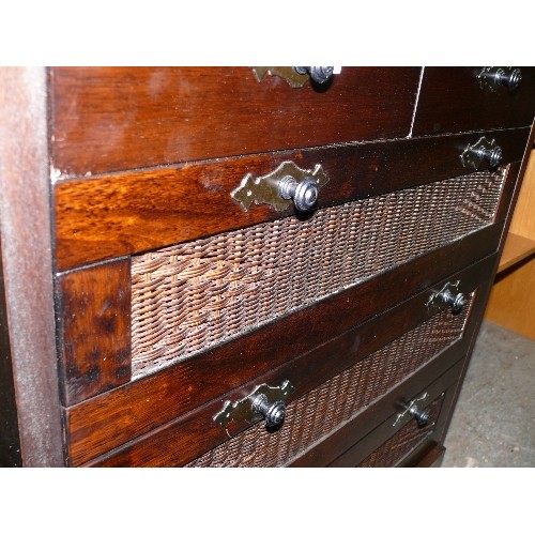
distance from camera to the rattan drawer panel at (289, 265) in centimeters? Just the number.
107.8
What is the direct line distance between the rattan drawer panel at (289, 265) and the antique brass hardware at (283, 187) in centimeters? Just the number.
14.0
